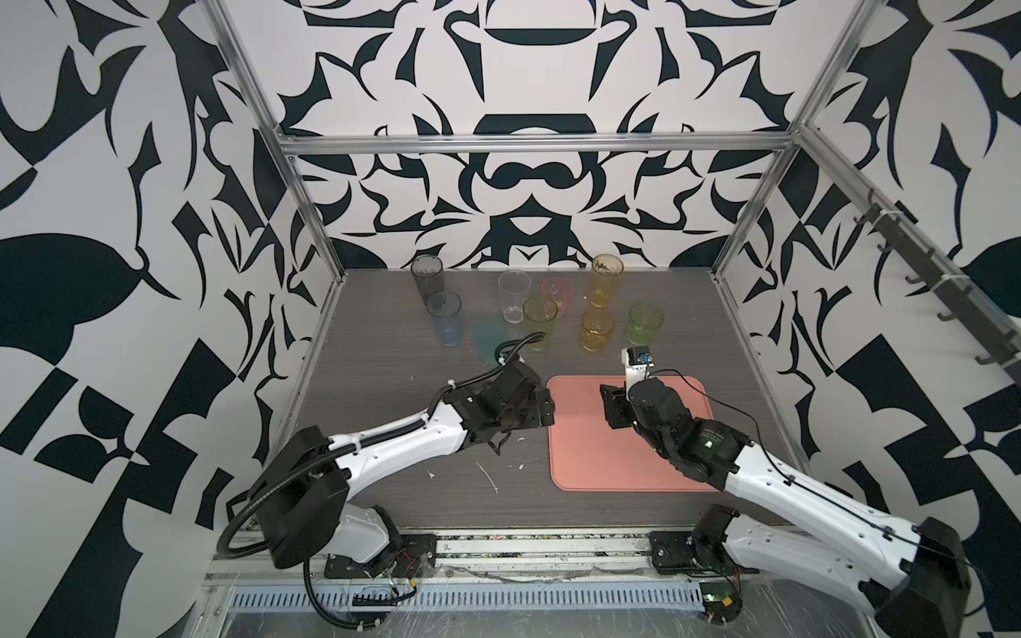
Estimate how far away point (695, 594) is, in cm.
72.2
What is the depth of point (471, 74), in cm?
85.4
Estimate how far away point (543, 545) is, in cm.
76.8
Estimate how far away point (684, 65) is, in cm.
84.8
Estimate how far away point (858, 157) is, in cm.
78.6
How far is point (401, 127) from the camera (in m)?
0.948
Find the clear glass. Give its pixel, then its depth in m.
(514, 285), 1.031 m
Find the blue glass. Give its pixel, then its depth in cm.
(447, 313), 95.4 cm
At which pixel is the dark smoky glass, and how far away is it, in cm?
(427, 270), 111.7 cm
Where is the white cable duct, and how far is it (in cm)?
(560, 595), 71.7 cm
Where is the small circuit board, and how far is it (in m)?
(721, 603), 0.715 m
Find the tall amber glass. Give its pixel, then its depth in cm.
(604, 275), 104.6 cm
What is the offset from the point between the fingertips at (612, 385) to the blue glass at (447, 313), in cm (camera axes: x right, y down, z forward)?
-35.3, -14.4, 15.0
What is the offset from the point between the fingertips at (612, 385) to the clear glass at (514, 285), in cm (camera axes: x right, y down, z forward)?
-19.4, -21.4, 22.7
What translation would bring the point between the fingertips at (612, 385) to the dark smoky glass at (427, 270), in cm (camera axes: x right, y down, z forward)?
-43.4, -26.1, 31.3
